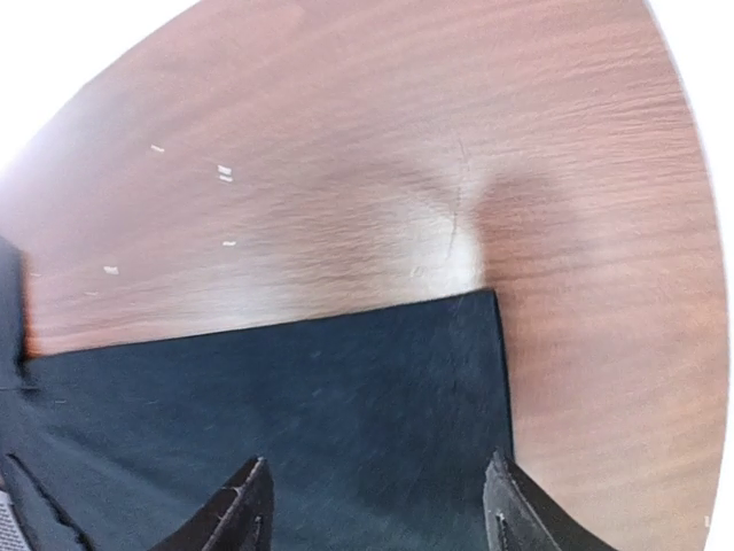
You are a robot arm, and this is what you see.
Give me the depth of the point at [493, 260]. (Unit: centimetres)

14.4 centimetres

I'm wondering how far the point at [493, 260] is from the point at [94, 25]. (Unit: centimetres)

32.1 centimetres

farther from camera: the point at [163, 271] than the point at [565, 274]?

Yes

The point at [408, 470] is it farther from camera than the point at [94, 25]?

No

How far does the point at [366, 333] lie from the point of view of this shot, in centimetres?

16.1 centimetres

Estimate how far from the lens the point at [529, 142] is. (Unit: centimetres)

13.7 centimetres

